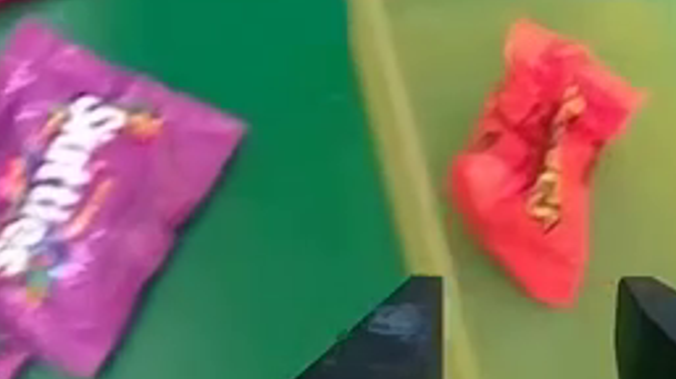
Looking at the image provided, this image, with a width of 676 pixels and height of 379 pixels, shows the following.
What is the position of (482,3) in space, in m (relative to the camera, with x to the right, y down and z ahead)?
(0.049, -0.063, 0.285)

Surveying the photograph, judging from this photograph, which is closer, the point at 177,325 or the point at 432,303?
the point at 432,303

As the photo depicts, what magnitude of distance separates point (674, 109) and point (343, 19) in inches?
4.49

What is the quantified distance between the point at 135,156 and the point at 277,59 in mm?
56

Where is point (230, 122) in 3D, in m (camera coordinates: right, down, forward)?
(-0.030, -0.020, 0.256)

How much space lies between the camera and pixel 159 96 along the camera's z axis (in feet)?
0.85

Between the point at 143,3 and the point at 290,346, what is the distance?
0.396ft

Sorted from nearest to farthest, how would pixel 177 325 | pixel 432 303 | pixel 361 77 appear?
pixel 432 303 → pixel 177 325 → pixel 361 77

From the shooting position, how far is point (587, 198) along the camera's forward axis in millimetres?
245

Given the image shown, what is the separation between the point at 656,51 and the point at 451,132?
0.08 meters

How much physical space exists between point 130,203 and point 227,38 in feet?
0.22

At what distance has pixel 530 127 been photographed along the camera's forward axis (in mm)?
243

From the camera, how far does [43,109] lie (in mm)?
252

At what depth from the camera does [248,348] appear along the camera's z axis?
0.24 meters

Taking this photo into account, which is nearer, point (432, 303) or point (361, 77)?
point (432, 303)

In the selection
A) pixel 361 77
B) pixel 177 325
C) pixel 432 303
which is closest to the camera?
pixel 432 303

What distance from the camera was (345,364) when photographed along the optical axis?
8.0 centimetres

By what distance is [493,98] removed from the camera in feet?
0.88

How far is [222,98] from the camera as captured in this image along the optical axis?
269 millimetres

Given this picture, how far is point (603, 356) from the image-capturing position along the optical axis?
0.778 ft

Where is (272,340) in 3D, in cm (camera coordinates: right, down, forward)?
(-1.7, 4.1, 23.7)

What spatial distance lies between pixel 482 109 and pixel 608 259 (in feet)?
0.20
